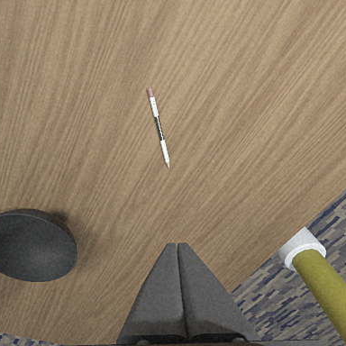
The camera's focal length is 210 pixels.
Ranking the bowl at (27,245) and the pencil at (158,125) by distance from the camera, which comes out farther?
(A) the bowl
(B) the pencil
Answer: (A) the bowl
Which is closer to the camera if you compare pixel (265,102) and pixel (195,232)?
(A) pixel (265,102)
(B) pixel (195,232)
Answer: (A) pixel (265,102)
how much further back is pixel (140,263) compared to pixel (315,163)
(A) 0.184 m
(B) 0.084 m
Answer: (B) 0.084 m
